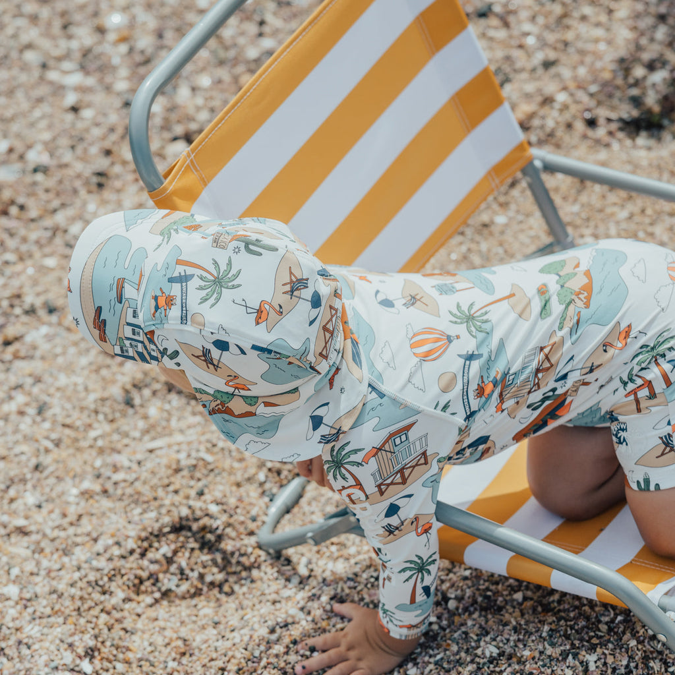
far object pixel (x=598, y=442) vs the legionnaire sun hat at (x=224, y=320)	pixel (x=598, y=442)
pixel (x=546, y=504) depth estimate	120.8 cm
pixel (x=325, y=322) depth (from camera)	94.0 cm
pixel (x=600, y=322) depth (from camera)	104.9 cm
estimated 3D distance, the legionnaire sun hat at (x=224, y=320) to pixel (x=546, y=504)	47.8 cm
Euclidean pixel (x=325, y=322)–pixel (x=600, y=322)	27.7 cm
